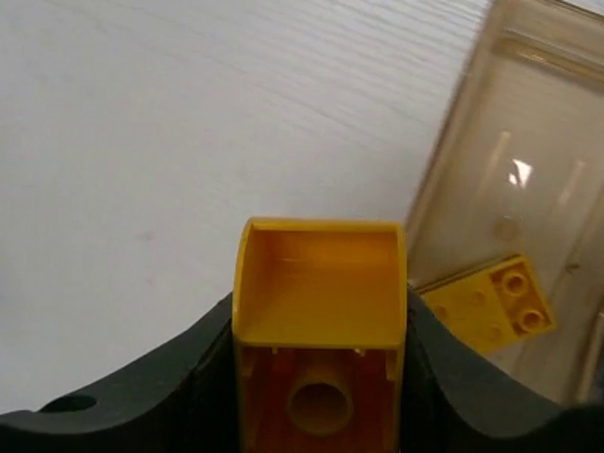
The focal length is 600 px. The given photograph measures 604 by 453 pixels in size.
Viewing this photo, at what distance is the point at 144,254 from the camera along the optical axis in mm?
293

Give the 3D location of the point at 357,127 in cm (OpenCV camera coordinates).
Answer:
(2.4, -4.2, 25.4)

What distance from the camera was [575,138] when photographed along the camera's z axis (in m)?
0.232

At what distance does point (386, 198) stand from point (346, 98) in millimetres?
45

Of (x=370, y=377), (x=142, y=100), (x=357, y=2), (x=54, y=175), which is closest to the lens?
(x=370, y=377)

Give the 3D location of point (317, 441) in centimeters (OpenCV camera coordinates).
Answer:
(0.3, 4.4, 12.2)

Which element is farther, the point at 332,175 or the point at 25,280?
the point at 25,280

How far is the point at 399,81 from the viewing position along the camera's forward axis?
0.246 m

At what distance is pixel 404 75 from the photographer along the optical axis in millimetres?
245

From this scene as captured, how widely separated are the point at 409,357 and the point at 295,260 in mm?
39

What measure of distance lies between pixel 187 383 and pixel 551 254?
0.198 meters

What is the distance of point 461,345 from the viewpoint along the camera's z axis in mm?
101

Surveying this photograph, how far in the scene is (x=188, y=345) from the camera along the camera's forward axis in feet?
0.338

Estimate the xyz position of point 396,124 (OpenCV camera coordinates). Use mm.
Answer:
(40, -43, 249)

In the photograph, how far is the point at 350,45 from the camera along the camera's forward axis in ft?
0.812

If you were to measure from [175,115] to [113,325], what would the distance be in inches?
4.34

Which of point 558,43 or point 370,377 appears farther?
point 558,43

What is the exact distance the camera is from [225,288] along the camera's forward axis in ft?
0.939

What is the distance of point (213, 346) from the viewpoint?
102 millimetres

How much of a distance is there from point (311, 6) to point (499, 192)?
10.9 centimetres

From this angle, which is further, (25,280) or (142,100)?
(25,280)

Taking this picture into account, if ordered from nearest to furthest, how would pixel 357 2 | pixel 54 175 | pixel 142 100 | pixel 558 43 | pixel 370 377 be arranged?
pixel 370 377
pixel 558 43
pixel 357 2
pixel 142 100
pixel 54 175

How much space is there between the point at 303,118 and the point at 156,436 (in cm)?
20.4
